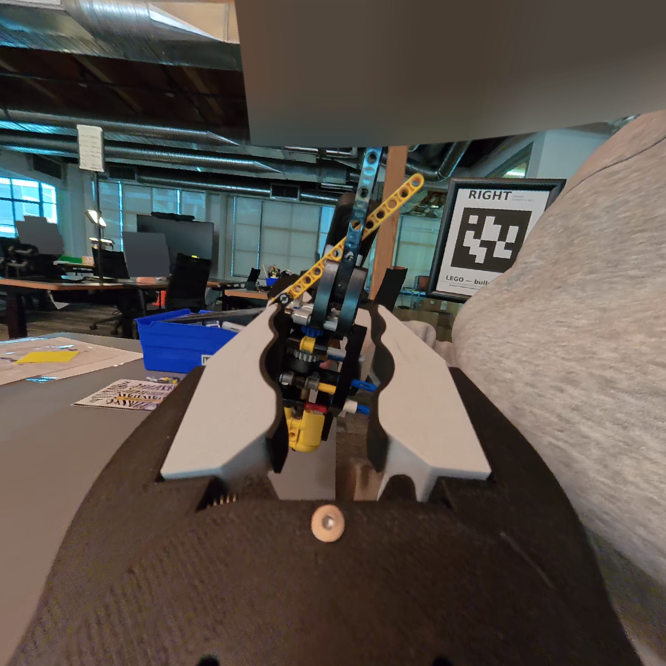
Tell me the distance between the camera and pixel (502, 533). (Unit: inches)
=> Approx. 2.1 inches
Can you tell if pixel (72, 294) is closer to the camera than pixel (127, 336)?
=> Yes
What's the spatial distance between pixel (56, 538) and pixel (36, 302) in inches?
=> Approx. 248.3 inches
